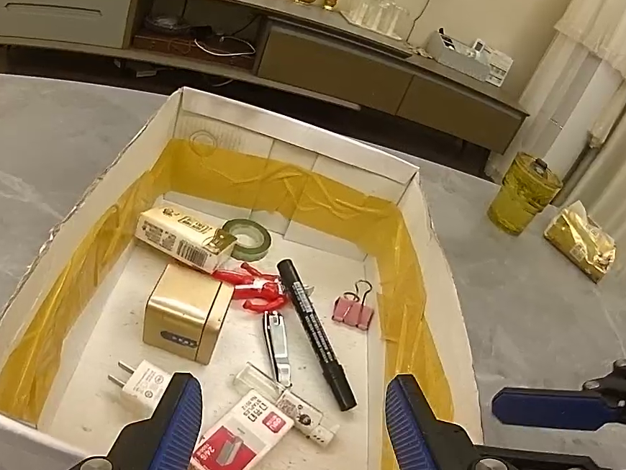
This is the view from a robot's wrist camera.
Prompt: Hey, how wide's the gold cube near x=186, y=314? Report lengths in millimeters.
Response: 52 mm

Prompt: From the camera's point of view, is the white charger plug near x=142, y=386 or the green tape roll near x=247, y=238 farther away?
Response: the green tape roll

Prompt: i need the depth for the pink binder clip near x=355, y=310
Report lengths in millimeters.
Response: 386 mm

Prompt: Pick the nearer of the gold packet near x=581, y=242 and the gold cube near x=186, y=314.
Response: the gold cube

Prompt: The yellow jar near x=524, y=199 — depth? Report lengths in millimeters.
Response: 590 mm

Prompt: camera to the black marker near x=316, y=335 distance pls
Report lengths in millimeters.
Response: 342 mm

